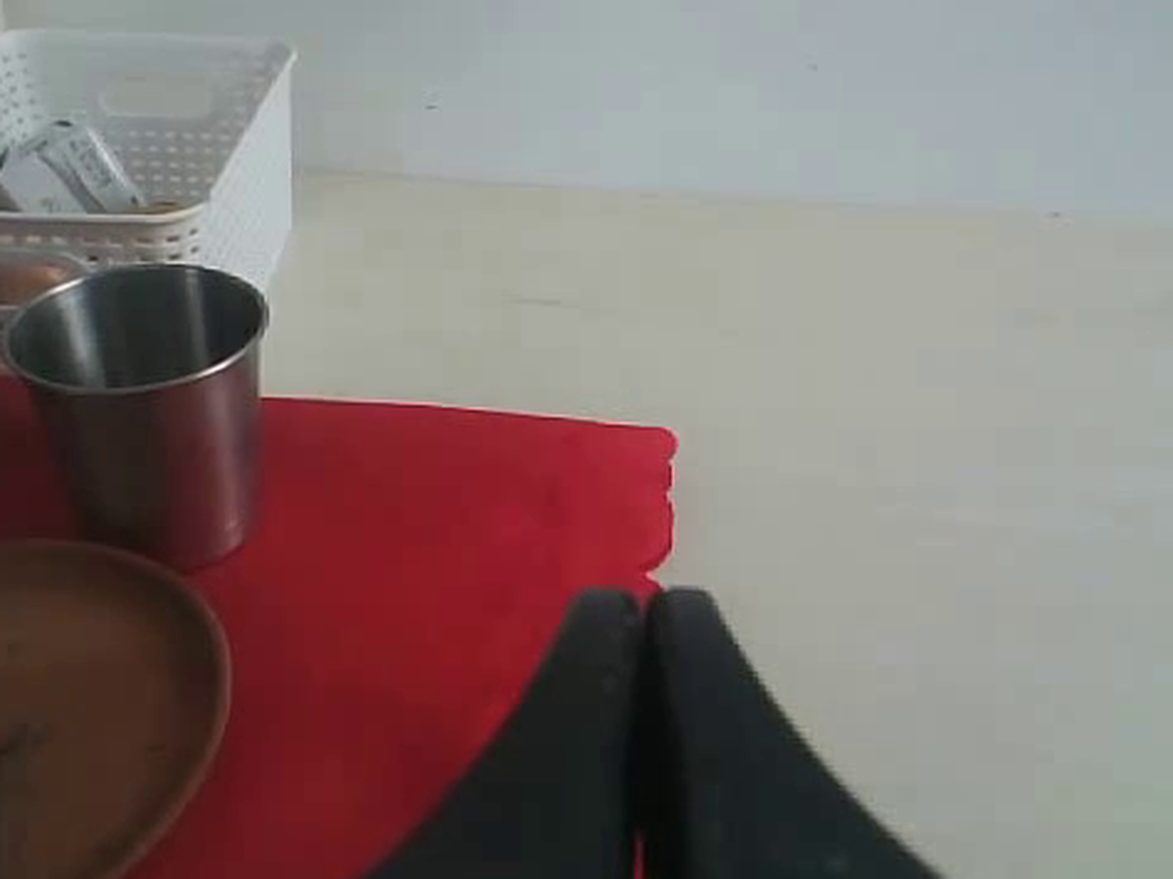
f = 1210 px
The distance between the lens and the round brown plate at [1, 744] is 0.330 metres.
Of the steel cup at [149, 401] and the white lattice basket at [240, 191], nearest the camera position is the steel cup.
